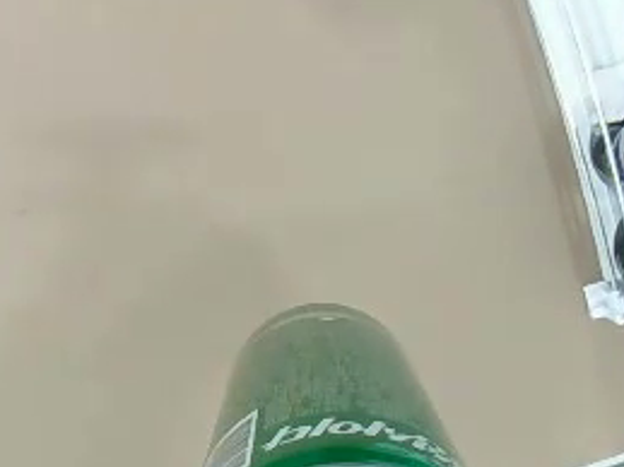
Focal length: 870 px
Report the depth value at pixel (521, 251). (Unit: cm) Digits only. 49.9
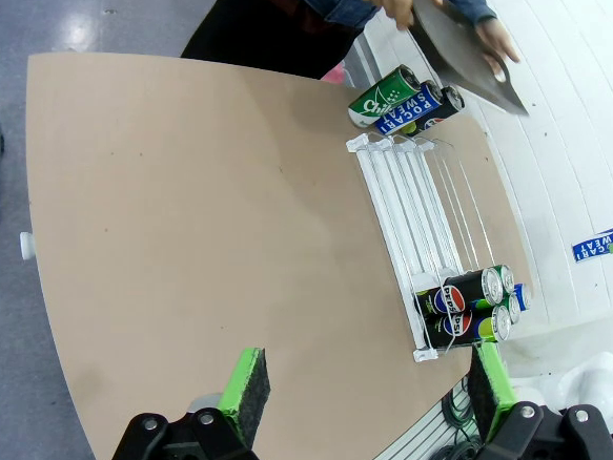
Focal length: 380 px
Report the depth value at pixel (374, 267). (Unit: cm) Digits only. 57.3
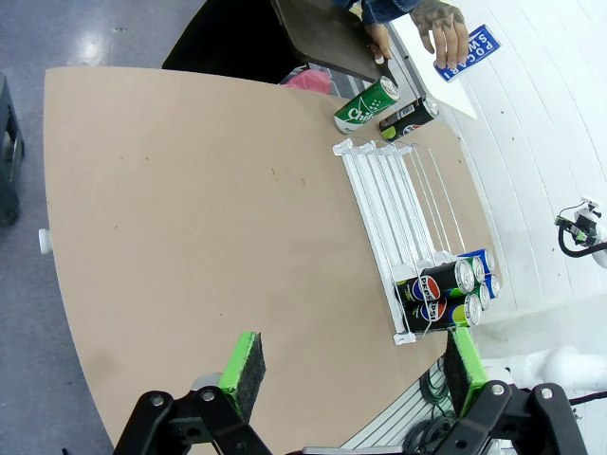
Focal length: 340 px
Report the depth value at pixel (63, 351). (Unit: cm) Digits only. 89.3
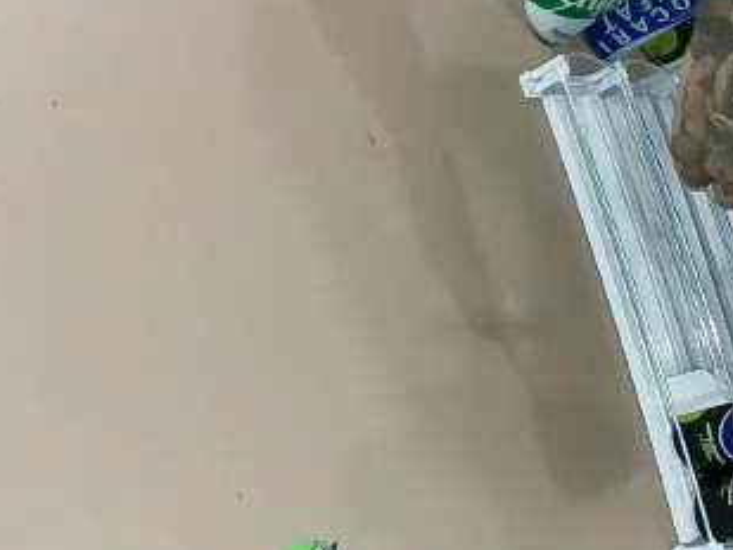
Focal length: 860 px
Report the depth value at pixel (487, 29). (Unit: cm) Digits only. 60.3
